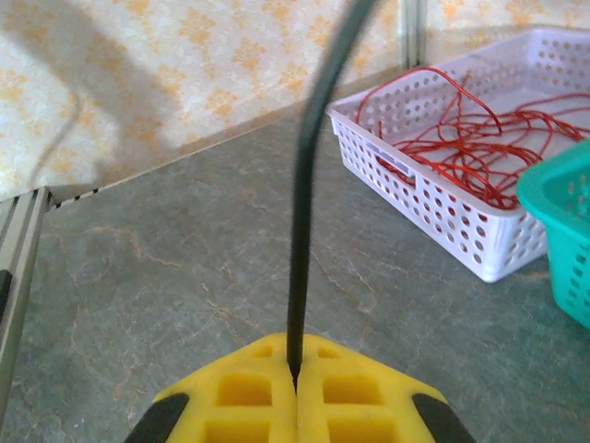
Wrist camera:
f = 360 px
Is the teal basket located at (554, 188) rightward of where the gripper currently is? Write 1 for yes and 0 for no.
1
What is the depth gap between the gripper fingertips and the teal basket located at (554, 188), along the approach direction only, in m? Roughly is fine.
roughly 0.14 m
